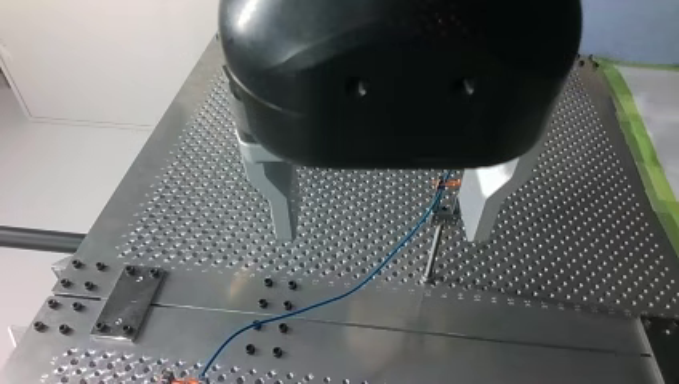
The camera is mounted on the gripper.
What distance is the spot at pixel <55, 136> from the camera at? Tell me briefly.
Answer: Close to 1896 mm.
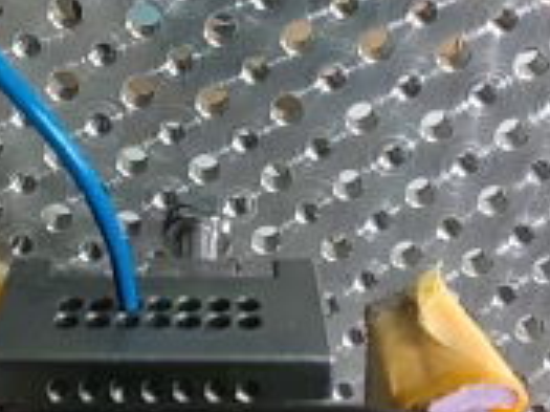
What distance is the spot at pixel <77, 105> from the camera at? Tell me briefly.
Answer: Close to 249 mm.
